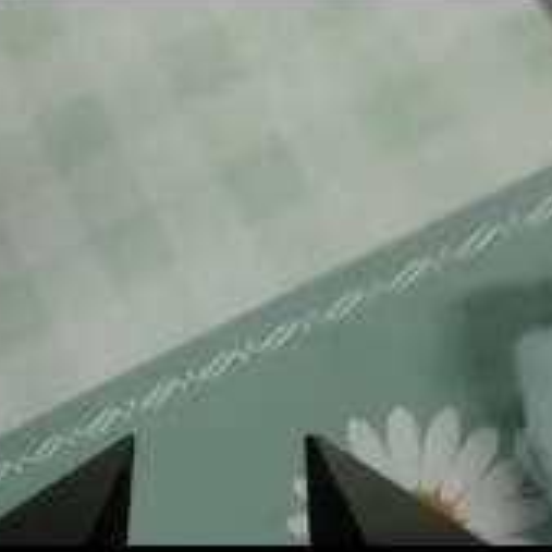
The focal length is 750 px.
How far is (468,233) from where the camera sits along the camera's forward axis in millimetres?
380

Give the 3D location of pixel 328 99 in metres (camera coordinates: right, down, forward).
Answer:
(0.027, -0.093, 0.403)

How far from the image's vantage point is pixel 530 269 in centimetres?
37.2

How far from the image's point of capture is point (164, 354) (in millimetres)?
398

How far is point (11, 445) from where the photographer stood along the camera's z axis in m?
0.405

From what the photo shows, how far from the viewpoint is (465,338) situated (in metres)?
0.372

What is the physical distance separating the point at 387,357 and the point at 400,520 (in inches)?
9.36

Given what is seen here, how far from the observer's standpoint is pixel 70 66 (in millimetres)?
438

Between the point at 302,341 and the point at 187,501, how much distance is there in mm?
103

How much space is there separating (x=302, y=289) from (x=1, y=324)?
0.174 meters

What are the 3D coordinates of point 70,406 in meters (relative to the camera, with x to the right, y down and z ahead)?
(-0.113, 0.072, 0.402)

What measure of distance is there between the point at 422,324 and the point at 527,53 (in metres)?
0.143

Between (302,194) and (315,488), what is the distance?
23.9 cm

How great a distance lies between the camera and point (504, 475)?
0.361m

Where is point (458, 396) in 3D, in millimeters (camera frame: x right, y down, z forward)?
(88, 59, 368)

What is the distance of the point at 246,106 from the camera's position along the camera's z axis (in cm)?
41.5

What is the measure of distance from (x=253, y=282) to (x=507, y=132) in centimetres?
14.6

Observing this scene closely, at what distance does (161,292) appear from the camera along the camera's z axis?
404mm
